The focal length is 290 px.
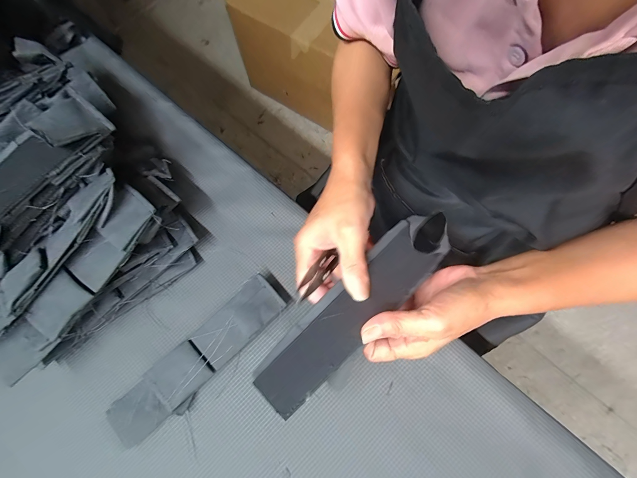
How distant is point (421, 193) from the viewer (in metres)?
0.331

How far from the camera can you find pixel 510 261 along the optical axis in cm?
24.3

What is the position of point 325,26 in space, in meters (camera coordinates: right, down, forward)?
(0.024, -0.706, 0.962)

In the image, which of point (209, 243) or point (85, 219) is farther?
point (209, 243)

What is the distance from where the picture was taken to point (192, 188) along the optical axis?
0.355 metres

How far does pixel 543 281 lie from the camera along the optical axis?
0.218m

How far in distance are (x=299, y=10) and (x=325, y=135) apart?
464mm

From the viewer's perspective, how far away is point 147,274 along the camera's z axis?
30.7 cm

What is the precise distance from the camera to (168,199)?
301 millimetres

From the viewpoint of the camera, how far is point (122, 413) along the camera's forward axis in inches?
10.98

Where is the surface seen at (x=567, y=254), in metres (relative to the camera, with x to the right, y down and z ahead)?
(0.201, 0.013, 0.233)

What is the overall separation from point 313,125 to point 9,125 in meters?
1.141

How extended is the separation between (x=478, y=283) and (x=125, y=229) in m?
0.308

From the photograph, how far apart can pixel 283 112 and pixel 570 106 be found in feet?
4.387

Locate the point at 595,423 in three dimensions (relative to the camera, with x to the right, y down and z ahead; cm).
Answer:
(93.7, 62.2, 97.6)

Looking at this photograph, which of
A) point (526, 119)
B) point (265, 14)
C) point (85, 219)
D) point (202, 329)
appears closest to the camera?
point (526, 119)

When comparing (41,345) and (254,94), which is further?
(254,94)

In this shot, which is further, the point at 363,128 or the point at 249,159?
the point at 249,159

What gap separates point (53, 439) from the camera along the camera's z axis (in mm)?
421

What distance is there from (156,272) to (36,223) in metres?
0.113

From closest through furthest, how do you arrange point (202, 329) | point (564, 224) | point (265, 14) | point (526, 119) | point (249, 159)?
point (526, 119) → point (564, 224) → point (202, 329) → point (265, 14) → point (249, 159)

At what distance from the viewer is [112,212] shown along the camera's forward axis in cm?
27.2

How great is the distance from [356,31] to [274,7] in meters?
1.030
